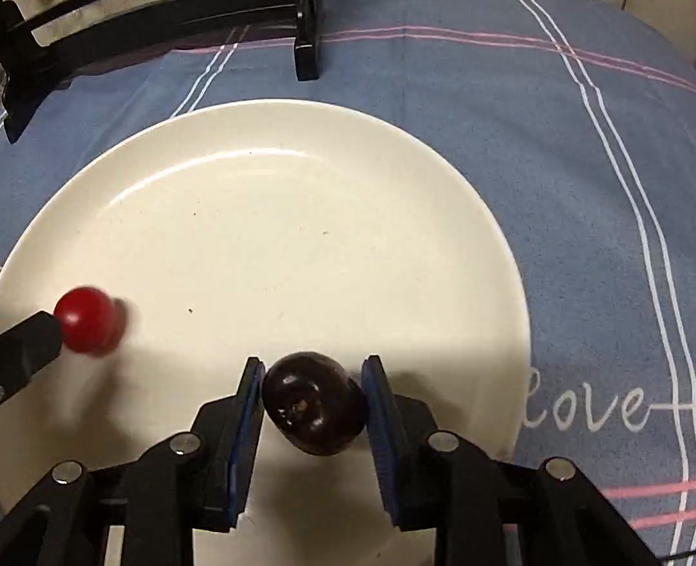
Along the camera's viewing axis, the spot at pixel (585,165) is twenty centimetres out.
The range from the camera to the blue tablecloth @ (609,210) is eighteen centimetres.
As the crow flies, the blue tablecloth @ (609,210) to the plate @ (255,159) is twenty centimetres.
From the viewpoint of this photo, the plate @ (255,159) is twenty centimetres away.
